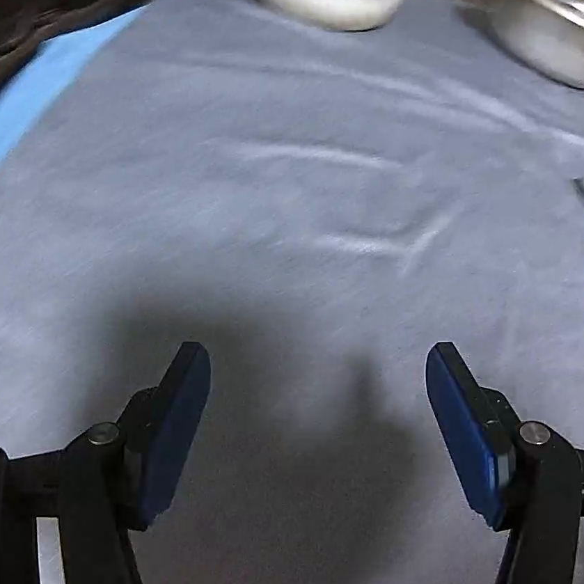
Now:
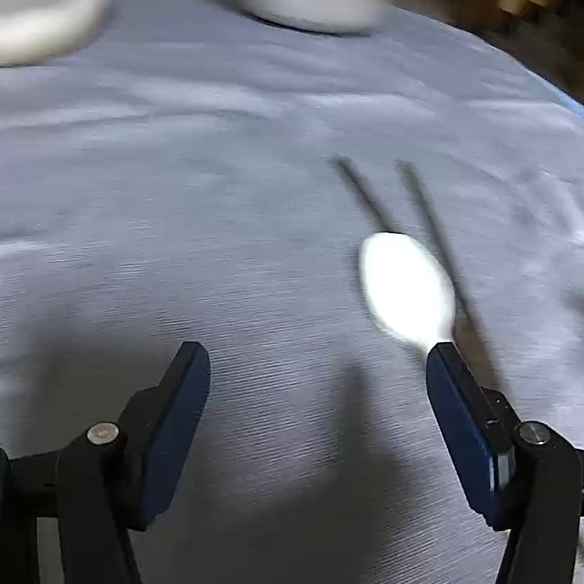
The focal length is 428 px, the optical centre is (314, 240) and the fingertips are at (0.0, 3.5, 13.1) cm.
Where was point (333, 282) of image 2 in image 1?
[575, 254]
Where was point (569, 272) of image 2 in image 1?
out of view
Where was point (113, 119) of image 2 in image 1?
[423, 98]
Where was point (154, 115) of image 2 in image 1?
[451, 105]
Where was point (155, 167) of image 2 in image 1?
[462, 143]
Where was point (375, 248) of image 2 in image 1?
out of view
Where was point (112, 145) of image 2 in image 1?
[425, 117]
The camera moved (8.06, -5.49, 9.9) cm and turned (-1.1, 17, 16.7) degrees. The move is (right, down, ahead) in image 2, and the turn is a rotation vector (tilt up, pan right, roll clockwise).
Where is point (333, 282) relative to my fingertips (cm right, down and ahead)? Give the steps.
In image 1: (575, 254)
Lens distortion: too large to triangulate
Depth: about 19.0 cm
Right of the camera = (x - centre x) * depth / focal length = (333 - 314) * 19.0 / 428 = 0.8 cm
Down from the camera = (y - centre y) * depth / focal length = (282 - 240) * 19.0 / 428 = 1.9 cm
From the fingertips = (right, down, depth) - fingertips = (0.8, 1.9, 19.0) - (0.0, 3.5, 13.1) = (0.8, -1.6, 5.9) cm
Would closing now pinch that exact spot? no
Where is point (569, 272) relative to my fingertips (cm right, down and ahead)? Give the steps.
In image 1: out of view, so can't triangulate
Depth: about 22.8 cm
Right of the camera: about 15.6 cm
Down from the camera: about 2.0 cm
From the fingertips = (right, down, depth) - fingertips = (15.6, 2.0, 22.8) - (0.0, 3.5, 13.1) = (15.6, -1.5, 9.7) cm
Would closing now pinch that exact spot? no
